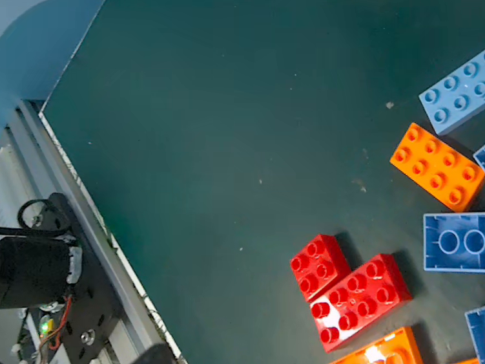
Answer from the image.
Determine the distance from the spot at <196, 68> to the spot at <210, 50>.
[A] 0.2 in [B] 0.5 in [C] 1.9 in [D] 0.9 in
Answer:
D
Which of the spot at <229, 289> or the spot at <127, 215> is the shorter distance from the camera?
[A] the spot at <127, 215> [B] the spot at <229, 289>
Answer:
B
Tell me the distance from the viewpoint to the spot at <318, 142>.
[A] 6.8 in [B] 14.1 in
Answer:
B
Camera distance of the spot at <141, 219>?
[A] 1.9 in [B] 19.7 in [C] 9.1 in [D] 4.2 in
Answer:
B
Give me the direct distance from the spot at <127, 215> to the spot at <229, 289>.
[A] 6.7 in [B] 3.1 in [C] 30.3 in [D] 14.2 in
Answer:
A
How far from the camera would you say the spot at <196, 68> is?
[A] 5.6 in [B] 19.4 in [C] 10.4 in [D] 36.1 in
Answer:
B
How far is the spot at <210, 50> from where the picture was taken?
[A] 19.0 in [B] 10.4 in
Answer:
A
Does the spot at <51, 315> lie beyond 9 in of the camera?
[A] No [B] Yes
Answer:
B
